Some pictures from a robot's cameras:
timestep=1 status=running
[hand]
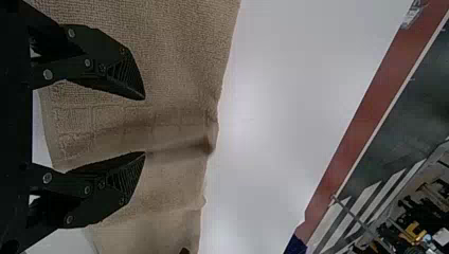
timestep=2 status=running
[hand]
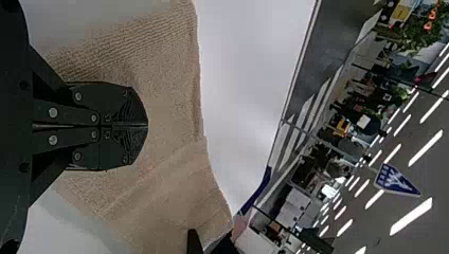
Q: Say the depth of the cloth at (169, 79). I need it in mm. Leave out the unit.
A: 240
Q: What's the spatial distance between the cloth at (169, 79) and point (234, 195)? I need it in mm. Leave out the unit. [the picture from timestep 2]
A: 527
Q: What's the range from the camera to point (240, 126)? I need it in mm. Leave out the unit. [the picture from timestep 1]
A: 342
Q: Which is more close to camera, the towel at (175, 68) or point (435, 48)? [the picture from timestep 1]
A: towel at (175, 68)
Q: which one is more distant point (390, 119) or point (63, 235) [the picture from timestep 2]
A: point (390, 119)
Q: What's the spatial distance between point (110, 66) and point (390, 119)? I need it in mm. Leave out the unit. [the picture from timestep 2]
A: 8579
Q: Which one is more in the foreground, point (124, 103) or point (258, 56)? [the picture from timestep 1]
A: point (124, 103)
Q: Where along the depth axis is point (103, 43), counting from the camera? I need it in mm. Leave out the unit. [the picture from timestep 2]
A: 166
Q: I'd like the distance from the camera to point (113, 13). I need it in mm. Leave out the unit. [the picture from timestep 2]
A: 171
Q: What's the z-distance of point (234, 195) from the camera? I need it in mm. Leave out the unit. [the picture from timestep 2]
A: 691
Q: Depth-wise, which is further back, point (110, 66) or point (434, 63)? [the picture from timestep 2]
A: point (434, 63)
